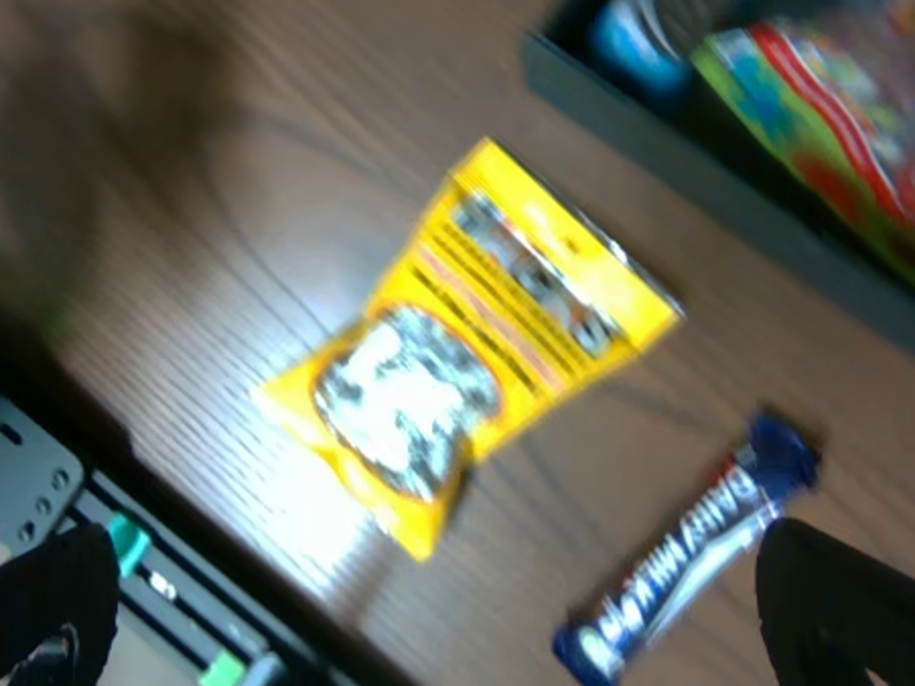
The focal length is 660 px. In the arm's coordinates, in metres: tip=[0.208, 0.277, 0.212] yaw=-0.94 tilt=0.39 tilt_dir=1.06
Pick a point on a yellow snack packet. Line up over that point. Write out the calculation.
Yellow snack packet: at (463, 346)
Spot straight below the gripper: (504, 382)
Error right in the picture: about -0.018 m
Error up in the picture: about 0.016 m
Picture right, in the arm's axes = (cos(yaw), sin(yaw)) = (cos(-0.94), sin(-0.94)) = (0.590, -0.808)
Picture up, in the arm's axes = (-sin(yaw), cos(yaw)) = (0.808, 0.590)
Move = error right * picture right + error up * picture up = -0.018 * (0.590, -0.808) + 0.016 * (0.808, 0.590) = (0.002, 0.024) m
Target = tip + move = (0.208, 0.277) + (0.002, 0.024) = (0.210, 0.301) m
Length of the move = sqrt(0.002^2 + 0.024^2) = 0.024 m
Lined up already (within 0.02 m)? 0.024 >= 0.02, so no
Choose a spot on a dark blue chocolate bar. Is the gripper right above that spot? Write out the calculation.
Dark blue chocolate bar: at (688, 555)
Spot straight below the gripper: (504, 382)
Error right in the picture: about 0.080 m
Error up in the picture: about -0.075 m
Picture right, in the arm's axes = (cos(yaw), sin(yaw)) = (cos(-0.94), sin(-0.94)) = (0.590, -0.808)
Picture up, in the arm's axes = (-sin(yaw), cos(yaw)) = (0.808, 0.590)
Move = error right * picture right + error up * picture up = 0.080 * (0.590, -0.808) + (-0.075) * (0.808, 0.590) = (-0.013, -0.109) m
Target = tip + move = (0.208, 0.277) + (-0.013, -0.109) = (0.195, 0.168) m
Length of the move = sqrt((-0.013)^2 + (-0.109)^2) = 0.110 m
Lined up (within 0.02 m)? 0.110 >= 0.02, so no
